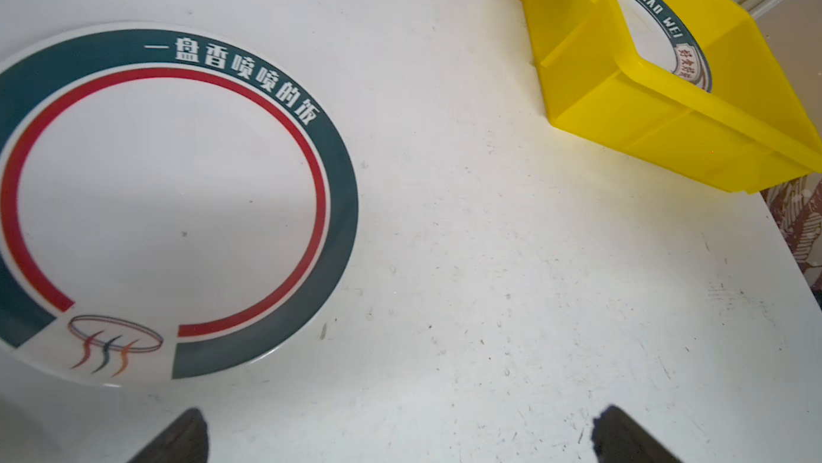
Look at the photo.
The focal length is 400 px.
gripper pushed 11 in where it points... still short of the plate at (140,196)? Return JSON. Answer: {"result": false}
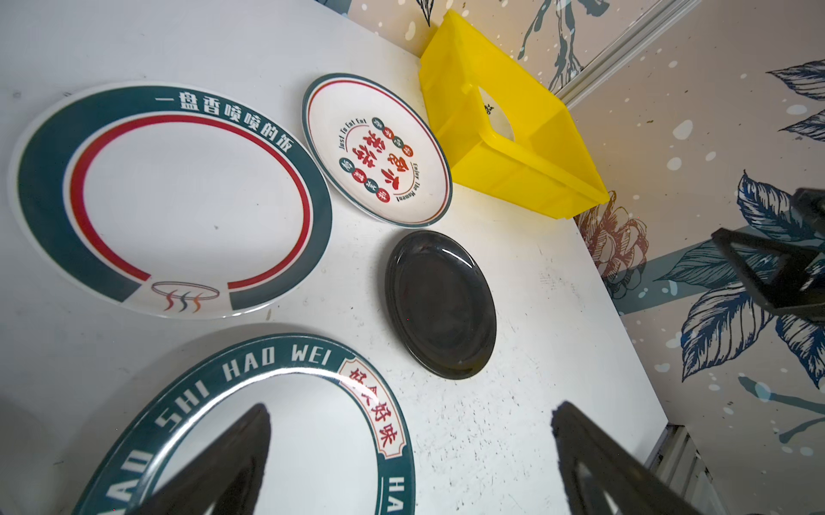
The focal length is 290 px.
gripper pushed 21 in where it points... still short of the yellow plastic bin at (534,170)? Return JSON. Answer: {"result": false}
